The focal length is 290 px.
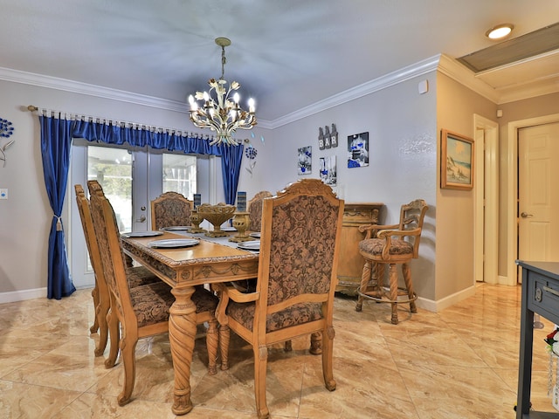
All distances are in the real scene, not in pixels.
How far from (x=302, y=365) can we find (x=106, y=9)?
9.10 ft

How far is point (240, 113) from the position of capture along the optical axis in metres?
2.84

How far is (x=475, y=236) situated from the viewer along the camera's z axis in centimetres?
350

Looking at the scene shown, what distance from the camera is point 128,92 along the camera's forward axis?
3.67m

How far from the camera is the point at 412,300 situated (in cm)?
269

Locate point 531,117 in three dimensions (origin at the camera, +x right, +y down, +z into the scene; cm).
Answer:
(298, -109, 348)

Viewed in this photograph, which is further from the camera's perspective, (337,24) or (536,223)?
(536,223)

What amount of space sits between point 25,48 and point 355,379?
3.76 m

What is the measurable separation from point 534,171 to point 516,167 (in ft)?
0.58

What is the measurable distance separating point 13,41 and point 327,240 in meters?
3.14

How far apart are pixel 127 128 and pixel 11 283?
2.11 metres

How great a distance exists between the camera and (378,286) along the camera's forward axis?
119 inches

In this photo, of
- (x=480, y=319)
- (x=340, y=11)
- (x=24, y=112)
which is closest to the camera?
(x=340, y=11)

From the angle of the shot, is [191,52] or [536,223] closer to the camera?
[191,52]

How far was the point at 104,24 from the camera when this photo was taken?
225 cm

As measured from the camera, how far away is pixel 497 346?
7.04 feet

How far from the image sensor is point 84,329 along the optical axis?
7.96 feet

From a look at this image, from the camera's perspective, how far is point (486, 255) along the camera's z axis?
383 centimetres

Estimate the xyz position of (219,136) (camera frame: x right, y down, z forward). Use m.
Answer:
(-0.58, -0.71, 2.86)

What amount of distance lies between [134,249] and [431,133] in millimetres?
2784

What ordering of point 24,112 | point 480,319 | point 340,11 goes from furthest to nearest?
1. point 24,112
2. point 480,319
3. point 340,11

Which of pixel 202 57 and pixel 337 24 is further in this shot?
pixel 202 57

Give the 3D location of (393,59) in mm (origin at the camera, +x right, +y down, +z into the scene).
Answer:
(1097, -1441, 2832)
